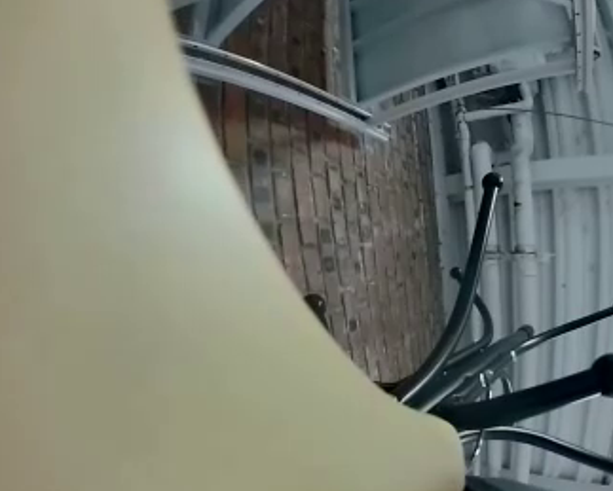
How far into the scene is point x=602, y=143, counting from the camera, in centimetres? No need to be exact. It's 100 centimeters away.
Now determine: point x=236, y=95 or point x=520, y=116, which is farther from the camera? My answer is point x=520, y=116.
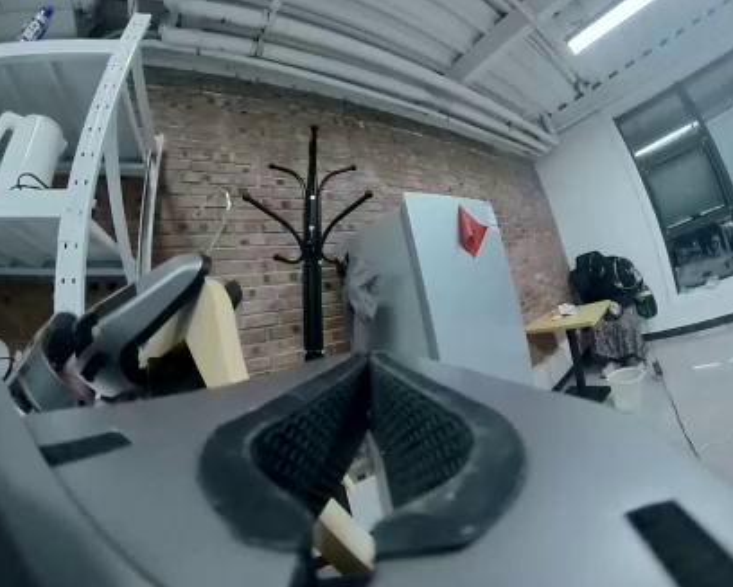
How far into the scene is point x=433, y=9, counting from the camera, in centimetres? No need to be exact. It's 115 centimeters away.
Now determine: point x=225, y=0 or point x=507, y=218, which is farther from the camera? My answer is point x=507, y=218.
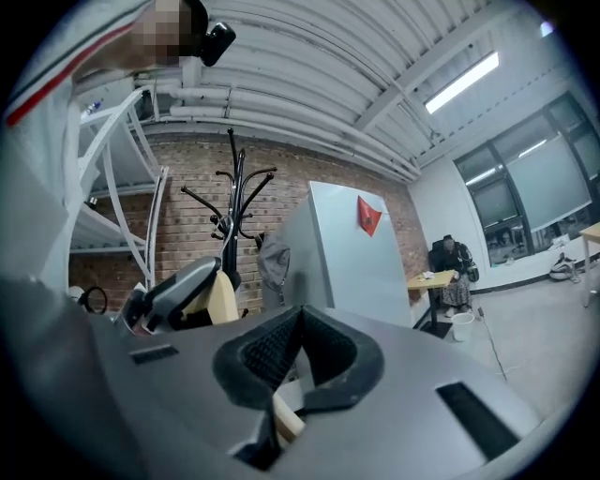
How far into the scene is point x=420, y=295, counting from the camera, in centimetres? No need to be exact. It's 186 centimeters away.
Now determine: point x=256, y=223 or point x=352, y=221, which is farther from the camera? My answer is point x=256, y=223.
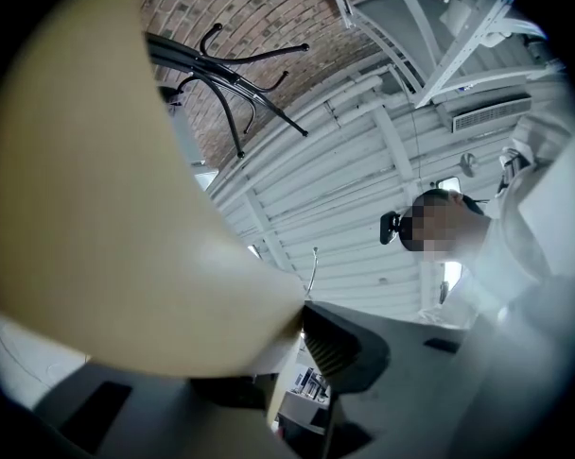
How far into the scene is point x=275, y=153, counting from the camera, in centimetres? No need to be exact. It's 147 centimeters away.
Now determine: point x=322, y=143 or point x=256, y=232, which is farther from the camera? My answer is point x=256, y=232.
